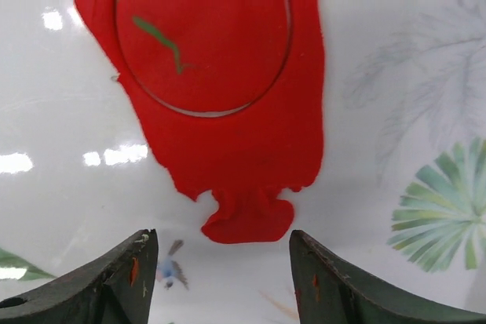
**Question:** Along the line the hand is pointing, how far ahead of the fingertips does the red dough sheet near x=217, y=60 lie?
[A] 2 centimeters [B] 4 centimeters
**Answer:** [B] 4 centimeters

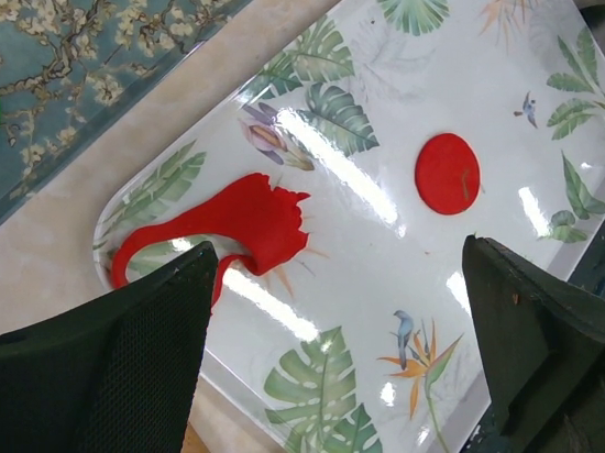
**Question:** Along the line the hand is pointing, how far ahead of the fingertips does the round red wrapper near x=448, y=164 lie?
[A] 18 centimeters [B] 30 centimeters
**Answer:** [A] 18 centimeters

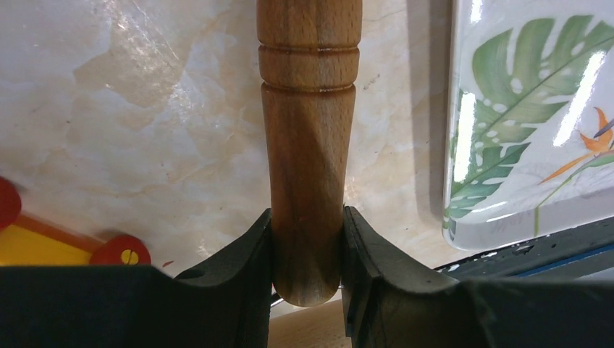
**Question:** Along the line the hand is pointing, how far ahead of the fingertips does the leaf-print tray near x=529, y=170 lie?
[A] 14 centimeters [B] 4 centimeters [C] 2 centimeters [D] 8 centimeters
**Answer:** [B] 4 centimeters

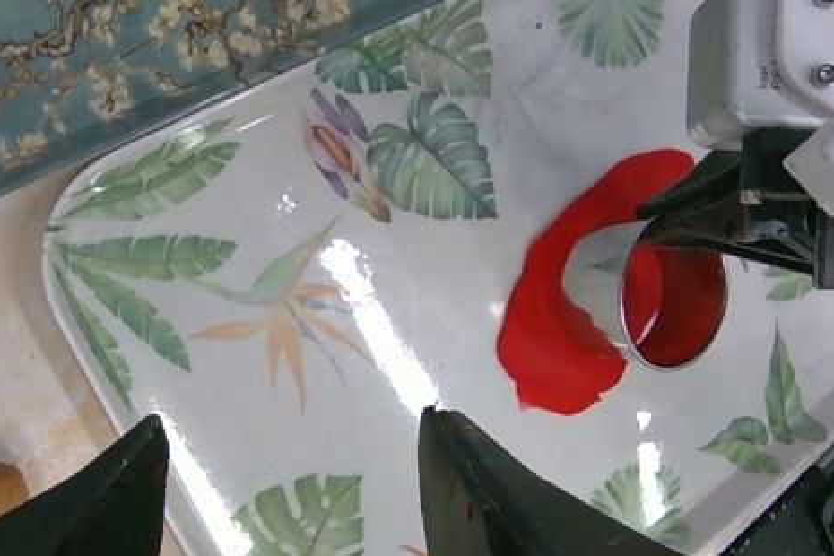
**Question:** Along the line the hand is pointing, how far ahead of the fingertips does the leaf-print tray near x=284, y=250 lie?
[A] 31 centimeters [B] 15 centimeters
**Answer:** [B] 15 centimeters

